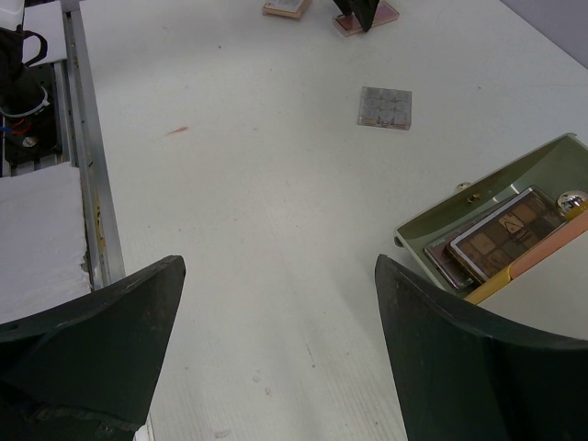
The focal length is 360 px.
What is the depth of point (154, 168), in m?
0.467
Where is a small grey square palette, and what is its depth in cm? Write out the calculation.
Pixel: (384, 107)
Endpoints: (360, 105), (410, 110)
Apparent size = √((410 − 360)² + (110 − 105)²) = 50 px
Physical size ≈ 6.9 cm
Depth = focal length × physical size / apparent size = 360 × 6.9 / 50 = 49.7 cm
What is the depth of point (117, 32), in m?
0.624
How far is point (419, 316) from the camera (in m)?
0.100
